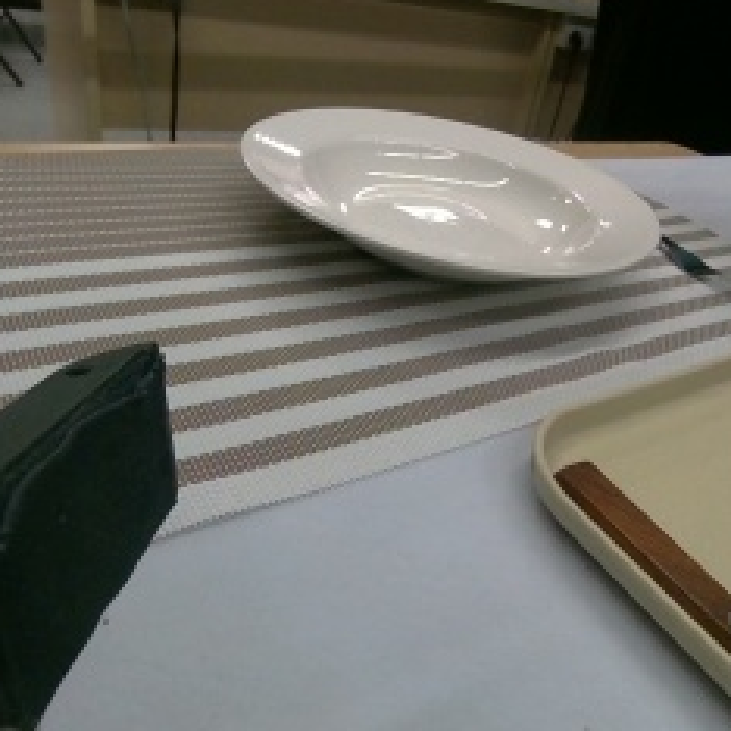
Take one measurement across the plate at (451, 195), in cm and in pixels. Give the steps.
Actual size ~ 20.0 cm
Edges: (237, 150), (654, 246)
Size in the image = sqrt((654 - 237)**2 + (246 - 150)**2) = 428 px
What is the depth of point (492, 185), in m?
0.410
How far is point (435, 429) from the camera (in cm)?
22.9
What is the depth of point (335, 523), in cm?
18.6
